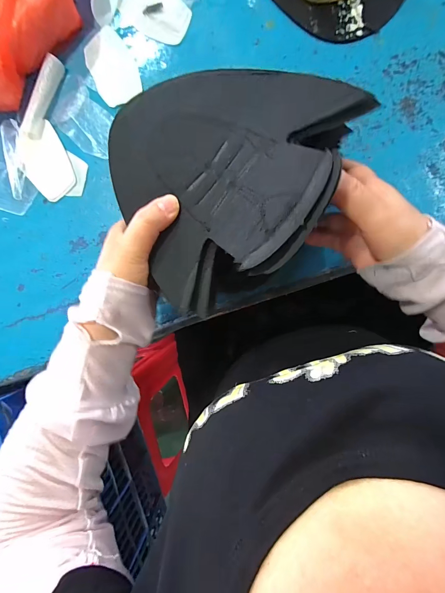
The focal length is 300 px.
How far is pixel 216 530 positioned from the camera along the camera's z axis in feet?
0.53

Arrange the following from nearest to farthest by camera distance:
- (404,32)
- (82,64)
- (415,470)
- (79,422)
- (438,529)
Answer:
(438,529) < (415,470) < (79,422) < (404,32) < (82,64)

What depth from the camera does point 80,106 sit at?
1.188 feet

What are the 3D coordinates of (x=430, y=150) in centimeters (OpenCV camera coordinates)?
(22.2, -15.6, 31.5)

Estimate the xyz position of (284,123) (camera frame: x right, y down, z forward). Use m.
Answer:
(0.046, -0.129, 0.220)

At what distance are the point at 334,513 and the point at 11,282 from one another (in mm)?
418

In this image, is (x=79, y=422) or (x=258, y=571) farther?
(x=79, y=422)

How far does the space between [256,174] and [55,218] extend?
0.916 feet

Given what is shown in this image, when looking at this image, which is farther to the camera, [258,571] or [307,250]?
[307,250]

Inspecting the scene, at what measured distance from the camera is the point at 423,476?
0.16 metres

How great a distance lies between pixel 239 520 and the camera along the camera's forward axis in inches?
6.34

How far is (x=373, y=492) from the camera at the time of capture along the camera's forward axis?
16.5cm

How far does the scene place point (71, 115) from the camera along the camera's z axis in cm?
36.3

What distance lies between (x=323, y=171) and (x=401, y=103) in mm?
226

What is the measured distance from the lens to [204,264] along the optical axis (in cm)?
23.8

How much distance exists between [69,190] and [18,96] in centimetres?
12.5

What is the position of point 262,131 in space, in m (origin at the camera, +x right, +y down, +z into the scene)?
(0.031, -0.126, 0.226)

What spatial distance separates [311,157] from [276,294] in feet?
0.57

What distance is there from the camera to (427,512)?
14.8cm

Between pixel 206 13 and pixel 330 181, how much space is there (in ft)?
1.01

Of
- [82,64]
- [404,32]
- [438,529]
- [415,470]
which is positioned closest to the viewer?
[438,529]

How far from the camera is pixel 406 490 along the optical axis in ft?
0.52

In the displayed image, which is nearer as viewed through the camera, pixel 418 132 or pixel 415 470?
pixel 415 470
